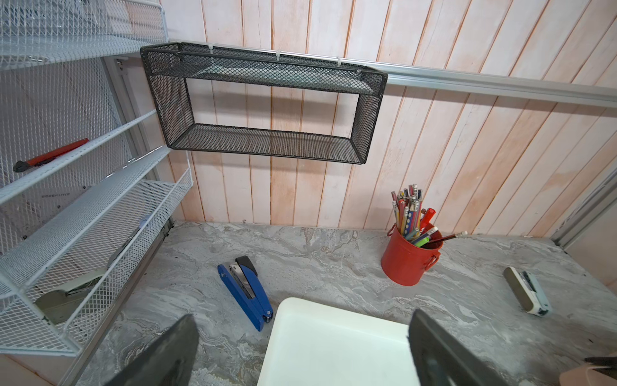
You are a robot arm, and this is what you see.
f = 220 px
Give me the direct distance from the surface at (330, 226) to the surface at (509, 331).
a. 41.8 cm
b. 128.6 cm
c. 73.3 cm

a. 41.8 cm

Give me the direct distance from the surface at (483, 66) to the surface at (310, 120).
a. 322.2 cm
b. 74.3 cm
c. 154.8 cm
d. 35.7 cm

d. 35.7 cm

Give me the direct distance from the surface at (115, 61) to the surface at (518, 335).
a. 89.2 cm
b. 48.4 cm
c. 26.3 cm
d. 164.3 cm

a. 89.2 cm

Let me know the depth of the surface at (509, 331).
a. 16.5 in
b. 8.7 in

a. 16.5 in

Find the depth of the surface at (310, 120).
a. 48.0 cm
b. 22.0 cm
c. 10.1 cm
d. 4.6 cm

a. 48.0 cm

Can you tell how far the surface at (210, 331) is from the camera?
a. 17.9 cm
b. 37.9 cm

b. 37.9 cm

